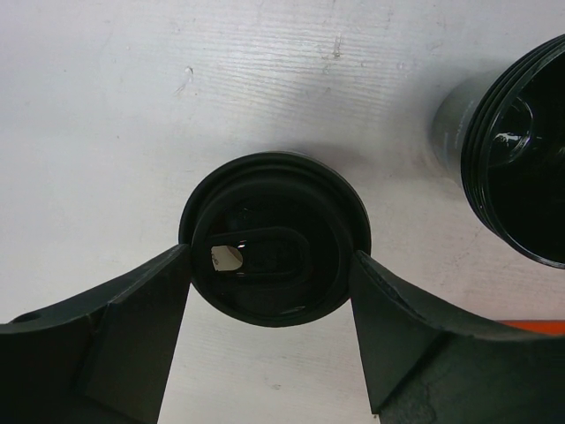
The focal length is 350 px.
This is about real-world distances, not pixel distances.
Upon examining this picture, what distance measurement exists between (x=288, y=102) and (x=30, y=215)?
0.23 metres

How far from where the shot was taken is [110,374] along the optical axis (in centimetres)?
8.1

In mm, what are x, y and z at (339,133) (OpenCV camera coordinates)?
(40, -55, 234)

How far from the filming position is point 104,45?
0.23 meters

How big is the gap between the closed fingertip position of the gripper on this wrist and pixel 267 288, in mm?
19

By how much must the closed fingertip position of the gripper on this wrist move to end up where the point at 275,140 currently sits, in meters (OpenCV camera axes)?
(0.002, -0.069, 0.091)

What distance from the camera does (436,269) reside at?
25.9 centimetres

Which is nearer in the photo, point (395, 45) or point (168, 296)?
point (168, 296)

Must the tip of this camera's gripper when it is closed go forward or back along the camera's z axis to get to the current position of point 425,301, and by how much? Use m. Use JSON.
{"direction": "back", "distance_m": 0.060}

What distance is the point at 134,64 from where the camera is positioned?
0.23 meters

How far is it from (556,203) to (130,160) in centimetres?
26.4

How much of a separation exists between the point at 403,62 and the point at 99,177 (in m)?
0.23

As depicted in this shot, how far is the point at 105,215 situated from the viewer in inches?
10.77

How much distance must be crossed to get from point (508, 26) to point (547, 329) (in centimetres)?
21.8

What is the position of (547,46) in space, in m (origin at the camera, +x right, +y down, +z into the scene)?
(0.091, -0.058, 0.117)

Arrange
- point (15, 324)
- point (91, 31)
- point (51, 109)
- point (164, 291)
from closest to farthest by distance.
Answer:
point (15, 324)
point (164, 291)
point (91, 31)
point (51, 109)

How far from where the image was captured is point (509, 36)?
0.672 feet

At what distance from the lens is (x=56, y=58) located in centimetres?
23.7

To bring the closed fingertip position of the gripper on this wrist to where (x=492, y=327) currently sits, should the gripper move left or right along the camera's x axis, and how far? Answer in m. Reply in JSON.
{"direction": "right", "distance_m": 0.048}

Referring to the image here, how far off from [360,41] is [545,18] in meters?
0.10

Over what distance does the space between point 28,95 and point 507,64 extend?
32.3 centimetres

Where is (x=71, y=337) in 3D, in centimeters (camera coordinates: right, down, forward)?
(-4.0, 2.3, 6.6)

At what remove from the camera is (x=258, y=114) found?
23.5cm

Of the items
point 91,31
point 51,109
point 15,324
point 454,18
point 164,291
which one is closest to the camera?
point 15,324

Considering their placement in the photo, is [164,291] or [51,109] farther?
[51,109]

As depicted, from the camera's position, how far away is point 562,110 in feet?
0.60

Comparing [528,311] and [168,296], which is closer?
[168,296]
